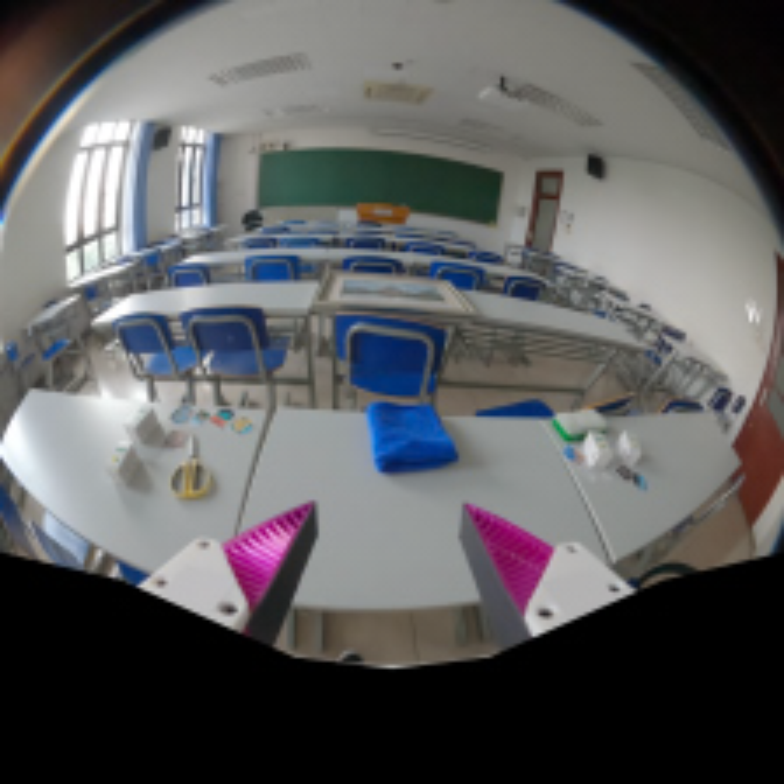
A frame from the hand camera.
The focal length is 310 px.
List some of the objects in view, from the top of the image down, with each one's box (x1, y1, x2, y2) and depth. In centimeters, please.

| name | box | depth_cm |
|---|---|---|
| blue curtain | [203, 133, 220, 228] | 427.9 |
| green chalkboard | [259, 150, 504, 224] | 561.1 |
| orange wooden podium | [357, 203, 410, 224] | 496.4 |
| blue chair | [343, 256, 406, 273] | 179.0 |
| blue chair | [245, 256, 301, 280] | 181.8 |
| blue chair | [168, 262, 210, 287] | 164.1 |
| blue chair | [430, 262, 486, 290] | 200.3 |
| framed picture | [322, 273, 472, 315] | 126.2 |
| blue chair | [504, 276, 550, 301] | 205.4 |
| blue chair | [182, 308, 290, 413] | 109.7 |
| blue chair | [112, 312, 196, 402] | 98.6 |
| blue chair | [336, 315, 448, 402] | 108.7 |
| blue chair | [476, 399, 556, 420] | 130.2 |
| folded blue cloth | [368, 402, 458, 472] | 52.9 |
| yellow scissors | [172, 438, 214, 500] | 41.9 |

